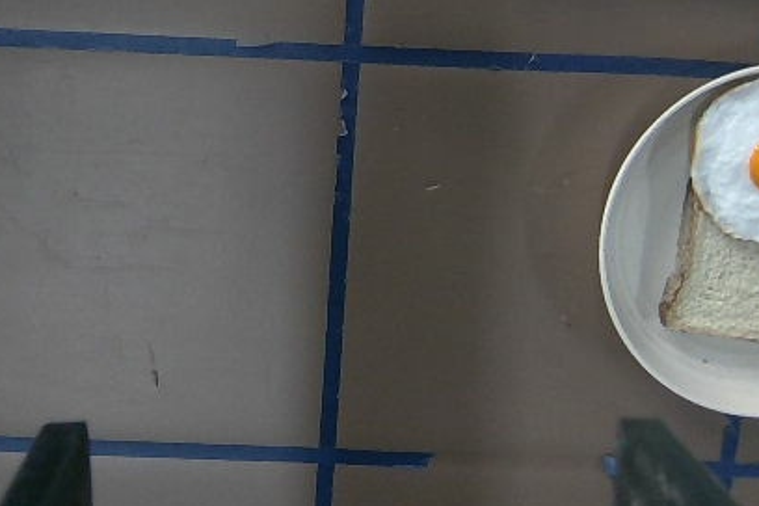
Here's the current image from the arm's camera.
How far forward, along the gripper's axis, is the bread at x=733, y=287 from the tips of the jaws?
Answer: ~32.1 centimetres
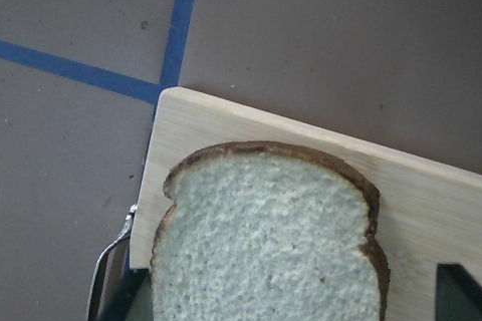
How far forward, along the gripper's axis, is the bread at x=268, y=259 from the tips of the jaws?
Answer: ~2.8 centimetres
